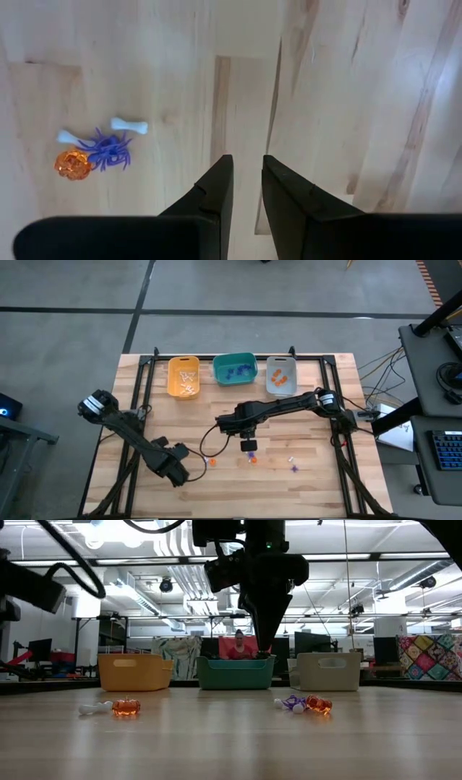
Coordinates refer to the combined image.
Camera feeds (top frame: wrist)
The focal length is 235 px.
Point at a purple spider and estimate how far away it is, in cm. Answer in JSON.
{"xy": [108, 150], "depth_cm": 16.6}
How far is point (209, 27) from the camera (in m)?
0.152
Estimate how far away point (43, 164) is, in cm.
17.1
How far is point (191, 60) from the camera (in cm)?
15.8
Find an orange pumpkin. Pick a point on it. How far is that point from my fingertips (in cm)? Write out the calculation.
Where the fingertips would meet: pixel (251, 168), depth ≈ 10.9 cm
Orange pumpkin: pixel (72, 164), depth ≈ 16.4 cm
Forward = object depth - fingertip depth = 16.4 - 10.9 = 5.5 cm
Right of the fingertips ≈ -12.1 cm
Down from the fingertips ≈ 0.8 cm
Total distance = sqrt(forward^2 + right^2 + down^2) = sqrt(5.5^2 + (-12.1)^2 + 0.8^2) = 13.3 cm
